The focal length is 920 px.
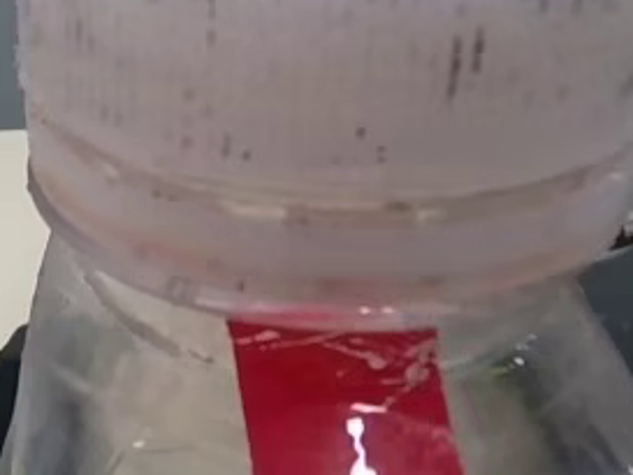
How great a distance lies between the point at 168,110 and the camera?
56mm

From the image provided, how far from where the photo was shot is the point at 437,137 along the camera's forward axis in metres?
0.06

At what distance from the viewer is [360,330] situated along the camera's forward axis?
6.1 cm

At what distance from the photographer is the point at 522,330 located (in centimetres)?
6.6
